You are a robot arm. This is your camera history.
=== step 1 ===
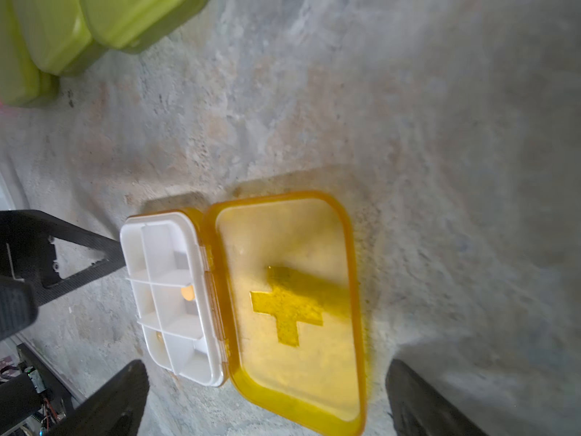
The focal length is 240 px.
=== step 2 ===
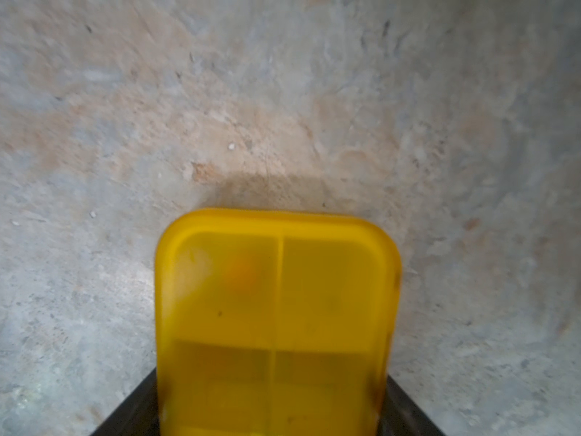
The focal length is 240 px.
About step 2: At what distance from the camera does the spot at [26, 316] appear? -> 0.081 m
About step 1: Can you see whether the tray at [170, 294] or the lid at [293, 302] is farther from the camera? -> the tray
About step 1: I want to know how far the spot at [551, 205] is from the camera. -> 0.074 m
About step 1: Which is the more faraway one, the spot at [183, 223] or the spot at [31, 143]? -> the spot at [31, 143]
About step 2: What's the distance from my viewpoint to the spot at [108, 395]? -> 0.090 m
